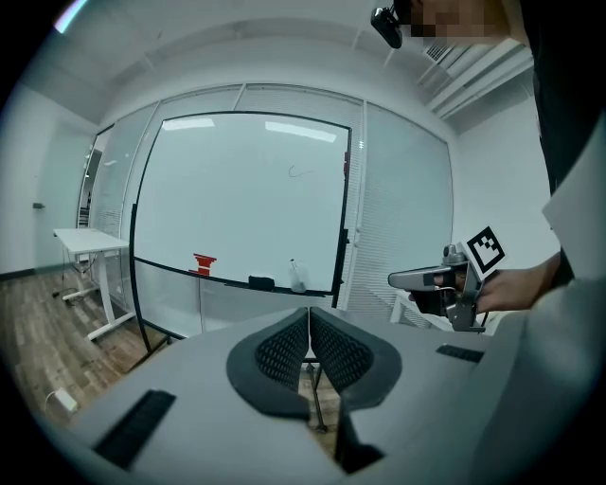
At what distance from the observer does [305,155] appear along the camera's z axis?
641mm

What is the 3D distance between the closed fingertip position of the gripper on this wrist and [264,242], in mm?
564

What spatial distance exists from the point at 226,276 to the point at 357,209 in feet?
3.013

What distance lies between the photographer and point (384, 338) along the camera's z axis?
6.1 cm

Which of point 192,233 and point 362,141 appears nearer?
point 192,233

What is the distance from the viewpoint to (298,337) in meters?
0.088

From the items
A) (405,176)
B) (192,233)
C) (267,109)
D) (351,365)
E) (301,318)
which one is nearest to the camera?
(351,365)

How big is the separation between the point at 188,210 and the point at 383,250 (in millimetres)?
1279

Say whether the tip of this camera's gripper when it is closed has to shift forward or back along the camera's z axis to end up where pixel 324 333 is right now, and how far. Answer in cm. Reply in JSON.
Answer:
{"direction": "back", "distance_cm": 2.5}

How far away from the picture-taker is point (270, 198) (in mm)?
633

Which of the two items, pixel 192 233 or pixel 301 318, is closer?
pixel 301 318

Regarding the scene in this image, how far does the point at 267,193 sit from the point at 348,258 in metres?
0.693

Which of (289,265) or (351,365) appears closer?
(351,365)

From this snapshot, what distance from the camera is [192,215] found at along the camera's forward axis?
592 millimetres

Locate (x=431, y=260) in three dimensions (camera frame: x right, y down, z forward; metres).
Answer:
(1.179, 0.179, 1.071)

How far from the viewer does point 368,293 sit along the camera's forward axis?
3.372ft

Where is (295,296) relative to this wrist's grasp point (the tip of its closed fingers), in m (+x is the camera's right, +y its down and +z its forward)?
(-0.071, 0.348, 0.869)

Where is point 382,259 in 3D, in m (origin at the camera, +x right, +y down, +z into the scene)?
(0.597, 0.141, 1.021)

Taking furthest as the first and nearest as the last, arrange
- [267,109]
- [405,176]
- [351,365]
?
1. [405,176]
2. [267,109]
3. [351,365]

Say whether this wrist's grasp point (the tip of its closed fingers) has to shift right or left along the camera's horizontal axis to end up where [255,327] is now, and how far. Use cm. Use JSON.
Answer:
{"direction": "left", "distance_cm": 3.8}

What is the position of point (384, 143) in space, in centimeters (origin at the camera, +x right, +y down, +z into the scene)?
(67.7, -82.4, 97.8)

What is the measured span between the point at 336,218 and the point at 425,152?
134.5 centimetres

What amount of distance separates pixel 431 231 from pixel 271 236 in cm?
137.8

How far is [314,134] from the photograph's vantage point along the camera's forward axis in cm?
64.1

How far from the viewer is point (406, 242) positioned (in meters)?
1.036

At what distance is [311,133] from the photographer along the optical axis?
2.095ft

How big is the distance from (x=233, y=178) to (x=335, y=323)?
72.6 centimetres
